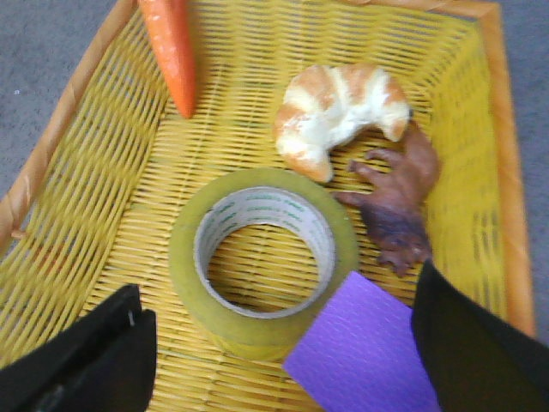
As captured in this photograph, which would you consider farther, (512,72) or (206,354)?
(512,72)

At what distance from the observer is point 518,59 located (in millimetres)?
401

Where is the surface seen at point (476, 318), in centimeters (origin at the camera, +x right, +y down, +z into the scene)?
(4.2, 2.5, 8.7)

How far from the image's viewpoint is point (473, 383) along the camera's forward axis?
0.08m

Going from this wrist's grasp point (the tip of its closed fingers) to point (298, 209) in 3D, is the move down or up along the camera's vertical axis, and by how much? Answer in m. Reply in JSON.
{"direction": "up", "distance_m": 0.024}

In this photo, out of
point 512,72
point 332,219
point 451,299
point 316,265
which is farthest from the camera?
point 512,72

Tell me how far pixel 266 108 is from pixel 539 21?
30.1 cm

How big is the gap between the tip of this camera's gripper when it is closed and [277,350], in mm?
117

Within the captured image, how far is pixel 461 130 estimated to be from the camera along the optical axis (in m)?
0.31

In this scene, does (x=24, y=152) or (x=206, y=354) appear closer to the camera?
(x=206, y=354)

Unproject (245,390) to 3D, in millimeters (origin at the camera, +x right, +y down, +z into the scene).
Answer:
(-16, 117, 255)

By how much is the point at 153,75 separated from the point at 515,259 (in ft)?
0.94

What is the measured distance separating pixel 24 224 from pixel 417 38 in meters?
0.31

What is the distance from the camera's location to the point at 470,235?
25.6cm

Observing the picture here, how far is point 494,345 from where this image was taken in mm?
78

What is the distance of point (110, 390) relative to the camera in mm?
91

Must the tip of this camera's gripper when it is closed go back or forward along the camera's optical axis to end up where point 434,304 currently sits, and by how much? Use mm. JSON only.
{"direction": "back", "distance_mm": 17}

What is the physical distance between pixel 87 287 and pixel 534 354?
272mm

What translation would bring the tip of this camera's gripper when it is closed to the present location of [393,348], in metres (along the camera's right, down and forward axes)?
(0.052, 0.037, 0.077)

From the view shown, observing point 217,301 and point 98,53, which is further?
point 98,53

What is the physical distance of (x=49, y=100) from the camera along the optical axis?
37.7 centimetres

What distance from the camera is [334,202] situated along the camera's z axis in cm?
26.4

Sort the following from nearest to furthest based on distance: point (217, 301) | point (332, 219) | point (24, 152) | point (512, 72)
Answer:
point (217, 301)
point (332, 219)
point (24, 152)
point (512, 72)

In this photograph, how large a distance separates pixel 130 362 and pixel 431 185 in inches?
9.79

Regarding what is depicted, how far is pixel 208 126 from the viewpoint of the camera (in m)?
0.35

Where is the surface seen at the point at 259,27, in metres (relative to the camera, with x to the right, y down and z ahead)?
(-0.010, -0.140, 0.353)

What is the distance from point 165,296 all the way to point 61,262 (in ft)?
0.23
